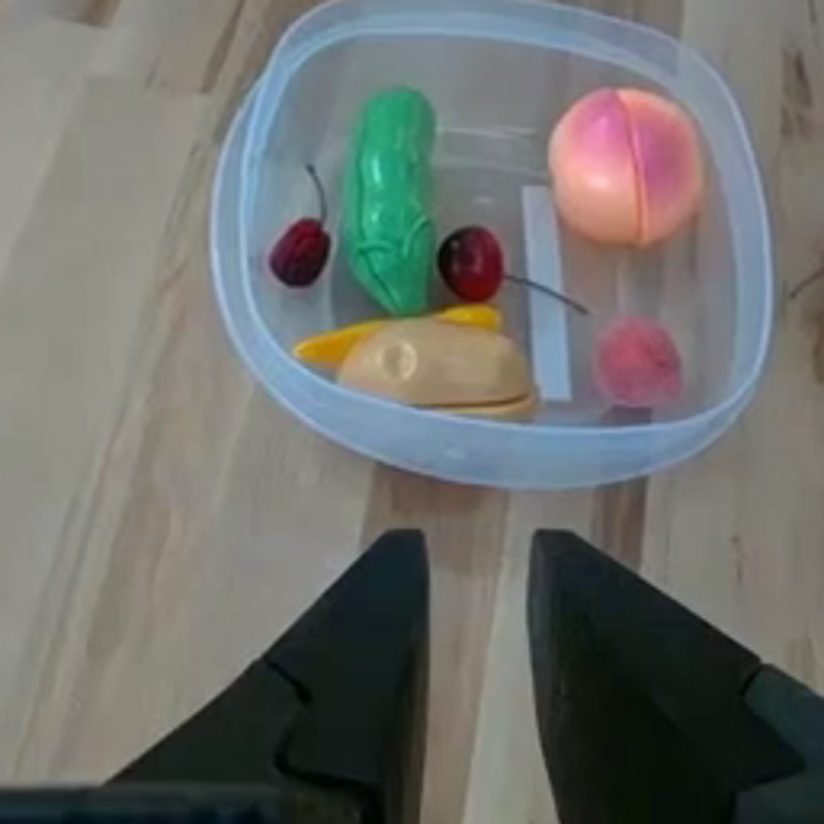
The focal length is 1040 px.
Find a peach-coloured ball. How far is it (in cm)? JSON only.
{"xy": [626, 139], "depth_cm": 33.8}
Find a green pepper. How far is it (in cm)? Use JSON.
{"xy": [389, 235], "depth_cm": 32.8}
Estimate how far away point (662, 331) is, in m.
0.34
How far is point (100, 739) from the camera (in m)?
0.28
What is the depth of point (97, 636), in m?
0.29
